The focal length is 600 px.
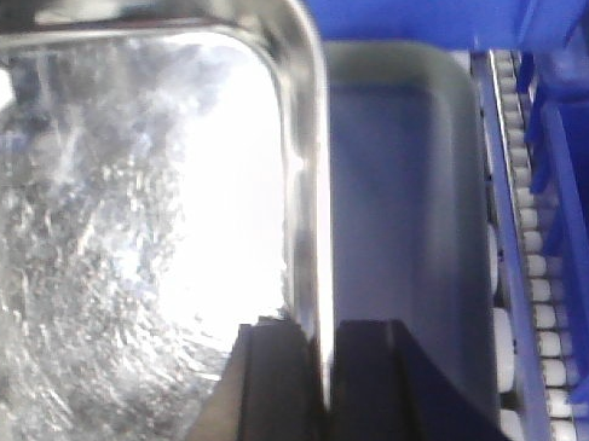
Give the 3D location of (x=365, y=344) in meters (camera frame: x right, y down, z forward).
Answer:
(0.013, 0.022, 0.106)

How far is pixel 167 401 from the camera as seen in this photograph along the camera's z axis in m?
0.164

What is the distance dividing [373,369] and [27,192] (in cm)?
12.7

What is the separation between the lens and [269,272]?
16.5 cm

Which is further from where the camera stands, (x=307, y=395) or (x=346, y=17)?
(x=346, y=17)

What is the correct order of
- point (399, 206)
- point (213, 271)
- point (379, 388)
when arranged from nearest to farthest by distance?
point (379, 388) < point (213, 271) < point (399, 206)

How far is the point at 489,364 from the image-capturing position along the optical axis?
9.18 inches

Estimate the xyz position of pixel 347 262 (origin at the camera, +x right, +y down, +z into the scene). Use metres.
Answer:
(0.021, 0.017, 0.239)

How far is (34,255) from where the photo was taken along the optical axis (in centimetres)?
17.7

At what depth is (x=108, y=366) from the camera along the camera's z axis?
0.167 m

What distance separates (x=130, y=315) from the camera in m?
0.168

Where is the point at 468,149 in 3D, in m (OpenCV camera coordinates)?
(0.076, -0.031, 0.259)

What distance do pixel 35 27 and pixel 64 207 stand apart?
0.055 m

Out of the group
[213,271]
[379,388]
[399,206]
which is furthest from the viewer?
[399,206]

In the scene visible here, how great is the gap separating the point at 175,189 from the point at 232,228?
0.020 m

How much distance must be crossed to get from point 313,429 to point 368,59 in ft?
0.692

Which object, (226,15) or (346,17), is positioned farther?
(346,17)

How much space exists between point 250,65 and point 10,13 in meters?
0.073

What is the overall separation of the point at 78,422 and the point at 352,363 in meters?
0.098

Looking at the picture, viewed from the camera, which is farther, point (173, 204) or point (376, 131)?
point (376, 131)

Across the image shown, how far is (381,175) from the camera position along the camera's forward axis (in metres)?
0.251

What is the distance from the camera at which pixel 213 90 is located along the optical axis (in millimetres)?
170

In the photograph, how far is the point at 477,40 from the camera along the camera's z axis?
0.902 ft
